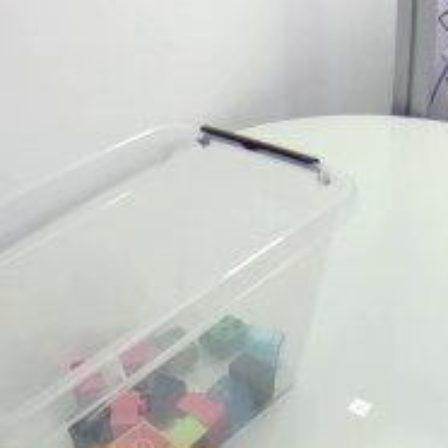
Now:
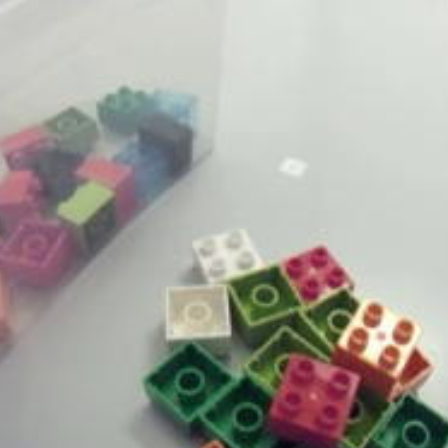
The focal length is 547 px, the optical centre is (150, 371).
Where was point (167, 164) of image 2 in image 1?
[253, 400]
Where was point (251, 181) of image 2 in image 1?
[323, 417]
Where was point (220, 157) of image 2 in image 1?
[299, 393]
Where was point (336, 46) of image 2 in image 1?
[409, 272]
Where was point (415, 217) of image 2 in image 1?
out of view
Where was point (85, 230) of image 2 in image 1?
out of view
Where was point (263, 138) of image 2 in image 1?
[337, 373]
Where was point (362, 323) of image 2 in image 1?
out of view
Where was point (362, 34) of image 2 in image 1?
[433, 258]
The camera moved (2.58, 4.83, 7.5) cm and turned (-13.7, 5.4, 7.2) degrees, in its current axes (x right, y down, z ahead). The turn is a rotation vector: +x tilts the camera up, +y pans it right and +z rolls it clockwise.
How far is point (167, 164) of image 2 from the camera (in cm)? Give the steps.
Same point in image 1: (253, 400)
Lens distortion: too large to triangulate
Depth by eye ≈ 32.8 cm
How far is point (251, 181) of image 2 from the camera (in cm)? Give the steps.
Same point in image 1: (323, 417)
Lens distortion: too large to triangulate
Depth by eye ≈ 34.4 cm
